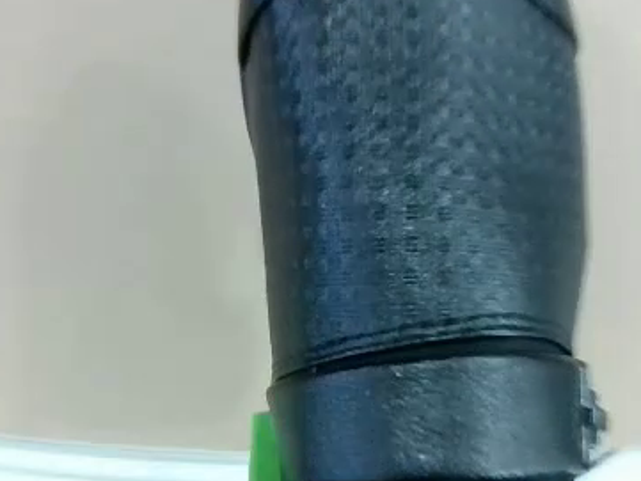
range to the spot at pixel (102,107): 257 millimetres
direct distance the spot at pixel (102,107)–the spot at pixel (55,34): 38 millimetres
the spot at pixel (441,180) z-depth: 97 millimetres
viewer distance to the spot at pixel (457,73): 98 millimetres
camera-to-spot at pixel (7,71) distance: 250 millimetres
